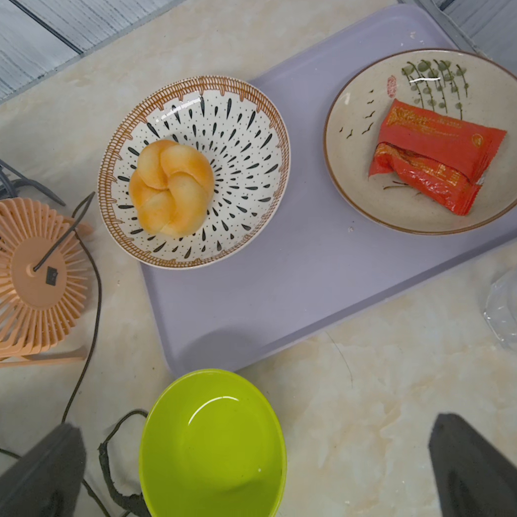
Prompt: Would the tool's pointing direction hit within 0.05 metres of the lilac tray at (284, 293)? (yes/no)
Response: No

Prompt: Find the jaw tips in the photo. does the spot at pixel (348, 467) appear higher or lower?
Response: Lower

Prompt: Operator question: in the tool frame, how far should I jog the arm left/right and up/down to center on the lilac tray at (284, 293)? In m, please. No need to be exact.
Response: Right 0.04 metres, down 0.09 metres

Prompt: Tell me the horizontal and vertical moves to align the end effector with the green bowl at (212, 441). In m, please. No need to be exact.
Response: Left 0.03 metres, down 0.18 metres

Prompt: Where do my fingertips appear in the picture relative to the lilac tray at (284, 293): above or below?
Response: Below

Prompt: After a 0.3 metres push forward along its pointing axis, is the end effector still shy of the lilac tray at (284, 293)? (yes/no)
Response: No

